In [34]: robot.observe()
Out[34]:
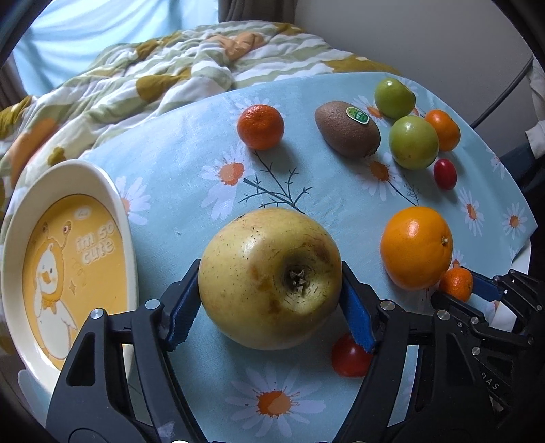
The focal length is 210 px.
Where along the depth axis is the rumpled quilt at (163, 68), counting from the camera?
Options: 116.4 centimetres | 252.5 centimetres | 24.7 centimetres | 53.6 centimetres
53.6 centimetres
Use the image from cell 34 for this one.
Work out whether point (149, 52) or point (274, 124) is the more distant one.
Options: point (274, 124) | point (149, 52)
point (149, 52)
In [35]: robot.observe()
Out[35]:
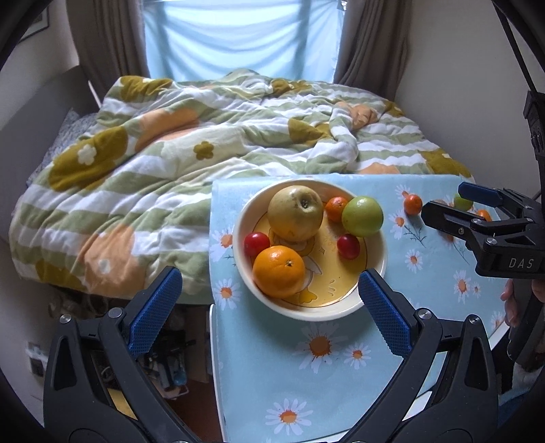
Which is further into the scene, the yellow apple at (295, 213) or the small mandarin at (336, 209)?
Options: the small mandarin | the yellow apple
the small mandarin
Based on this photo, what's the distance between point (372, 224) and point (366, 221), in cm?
1.1 centimetres
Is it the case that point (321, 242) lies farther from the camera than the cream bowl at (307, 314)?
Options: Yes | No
Yes
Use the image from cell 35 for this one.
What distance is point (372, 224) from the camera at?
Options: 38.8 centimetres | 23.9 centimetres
23.9 centimetres
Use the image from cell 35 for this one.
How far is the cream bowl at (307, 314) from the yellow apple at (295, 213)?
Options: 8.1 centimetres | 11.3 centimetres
11.3 centimetres
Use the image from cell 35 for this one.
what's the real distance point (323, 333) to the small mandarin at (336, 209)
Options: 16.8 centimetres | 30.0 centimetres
16.8 centimetres
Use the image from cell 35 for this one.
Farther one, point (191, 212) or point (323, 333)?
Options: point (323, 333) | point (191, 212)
point (191, 212)
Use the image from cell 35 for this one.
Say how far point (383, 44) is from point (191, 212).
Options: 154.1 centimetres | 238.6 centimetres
154.1 centimetres
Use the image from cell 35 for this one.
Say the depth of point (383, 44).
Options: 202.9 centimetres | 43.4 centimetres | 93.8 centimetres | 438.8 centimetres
93.8 centimetres
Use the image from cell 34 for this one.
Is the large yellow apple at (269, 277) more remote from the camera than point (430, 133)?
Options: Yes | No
No
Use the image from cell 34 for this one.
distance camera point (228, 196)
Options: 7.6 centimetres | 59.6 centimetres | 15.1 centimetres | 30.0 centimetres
15.1 centimetres
